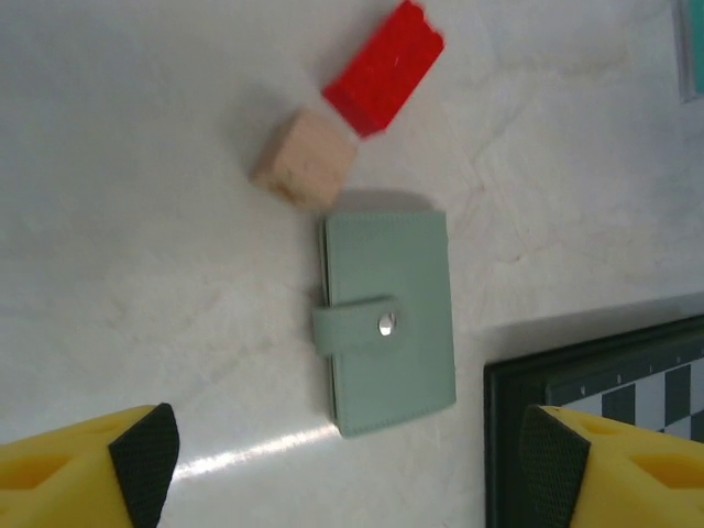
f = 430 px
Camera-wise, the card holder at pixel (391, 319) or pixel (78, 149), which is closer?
pixel (78, 149)

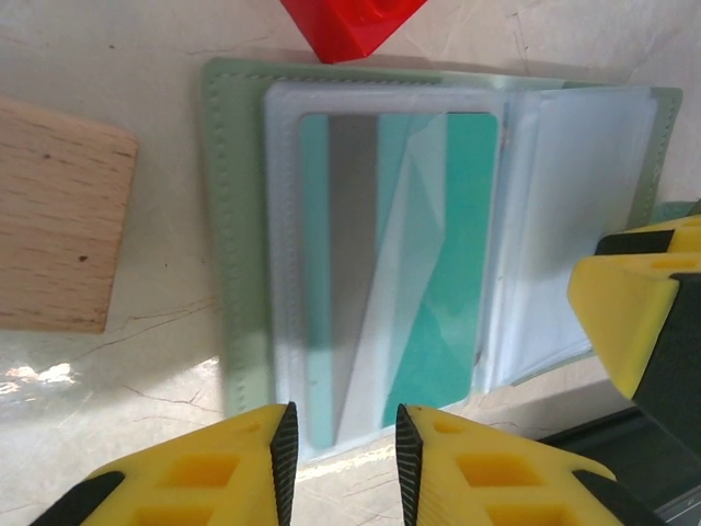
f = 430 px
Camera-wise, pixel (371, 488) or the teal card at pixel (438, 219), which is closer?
the teal card at pixel (438, 219)

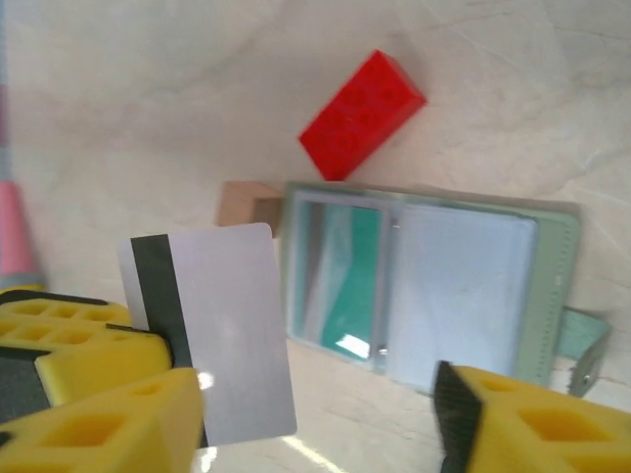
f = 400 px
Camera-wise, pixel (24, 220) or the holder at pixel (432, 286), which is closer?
the holder at pixel (432, 286)

